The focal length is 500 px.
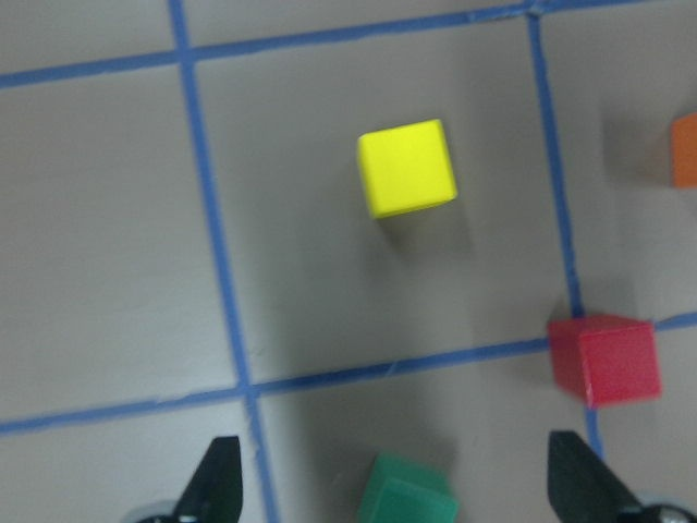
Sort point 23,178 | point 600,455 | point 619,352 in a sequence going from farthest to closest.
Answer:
1. point 600,455
2. point 23,178
3. point 619,352

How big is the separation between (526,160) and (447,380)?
16.6 centimetres

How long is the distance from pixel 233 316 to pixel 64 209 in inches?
5.37

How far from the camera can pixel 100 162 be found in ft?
1.14

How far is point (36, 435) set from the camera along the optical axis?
35.1 cm

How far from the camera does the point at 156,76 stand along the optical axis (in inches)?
13.61

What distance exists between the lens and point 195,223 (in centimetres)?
35.0

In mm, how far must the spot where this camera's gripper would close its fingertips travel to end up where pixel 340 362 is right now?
198

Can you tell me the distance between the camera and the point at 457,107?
35.4 cm

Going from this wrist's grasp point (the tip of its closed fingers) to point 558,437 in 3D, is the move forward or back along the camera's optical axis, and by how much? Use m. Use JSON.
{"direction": "back", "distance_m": 0.021}

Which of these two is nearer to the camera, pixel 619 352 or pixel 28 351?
pixel 619 352

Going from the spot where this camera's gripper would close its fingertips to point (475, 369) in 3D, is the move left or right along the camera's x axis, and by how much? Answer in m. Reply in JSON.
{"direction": "right", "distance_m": 0.076}

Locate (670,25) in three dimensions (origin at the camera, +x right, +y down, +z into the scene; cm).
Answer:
(22.8, -17.0, 35.9)

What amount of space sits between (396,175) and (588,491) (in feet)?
0.71

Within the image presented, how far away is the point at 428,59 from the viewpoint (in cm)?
35.2

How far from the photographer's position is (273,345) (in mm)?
354

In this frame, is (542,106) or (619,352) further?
(542,106)

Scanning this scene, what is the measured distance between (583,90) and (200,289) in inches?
11.94

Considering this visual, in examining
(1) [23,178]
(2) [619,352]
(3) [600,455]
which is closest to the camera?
(2) [619,352]

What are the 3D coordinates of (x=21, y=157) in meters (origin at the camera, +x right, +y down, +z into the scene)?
(-0.226, -0.073, 0.344)

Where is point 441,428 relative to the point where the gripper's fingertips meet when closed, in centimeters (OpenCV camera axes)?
(5.2, 6.1, 20.1)

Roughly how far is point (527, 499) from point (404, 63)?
324mm

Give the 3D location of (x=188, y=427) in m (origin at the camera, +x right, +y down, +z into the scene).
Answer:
(-0.114, 0.115, 0.354)

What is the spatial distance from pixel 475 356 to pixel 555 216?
0.12m

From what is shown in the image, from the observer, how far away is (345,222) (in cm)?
35.4

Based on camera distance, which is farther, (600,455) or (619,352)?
(600,455)

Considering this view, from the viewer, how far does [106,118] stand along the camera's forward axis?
34.5 centimetres
